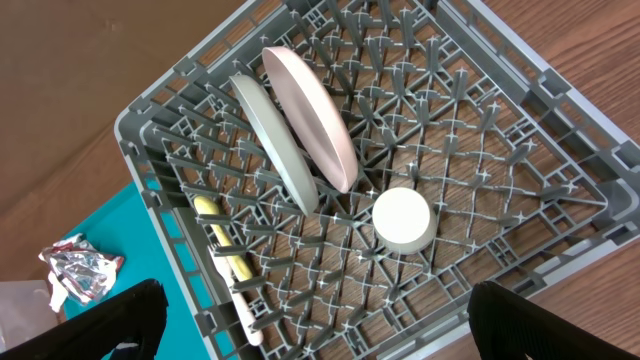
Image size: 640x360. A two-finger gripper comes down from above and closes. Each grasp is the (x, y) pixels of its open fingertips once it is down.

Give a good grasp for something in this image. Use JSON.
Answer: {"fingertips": [[359, 55], [385, 48]]}

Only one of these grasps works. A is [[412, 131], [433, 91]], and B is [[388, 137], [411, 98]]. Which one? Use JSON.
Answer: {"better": "A", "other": "slips"}

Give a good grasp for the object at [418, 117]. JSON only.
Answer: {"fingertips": [[406, 103], [437, 102]]}

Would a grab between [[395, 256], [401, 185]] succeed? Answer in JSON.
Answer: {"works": true}

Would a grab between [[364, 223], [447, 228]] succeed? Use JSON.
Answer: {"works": true}

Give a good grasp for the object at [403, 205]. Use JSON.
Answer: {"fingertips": [[368, 221], [441, 220]]}

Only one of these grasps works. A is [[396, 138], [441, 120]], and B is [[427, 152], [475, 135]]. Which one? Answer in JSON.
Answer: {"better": "B", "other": "misses"}

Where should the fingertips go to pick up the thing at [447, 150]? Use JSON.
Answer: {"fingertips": [[437, 148], [464, 139]]}

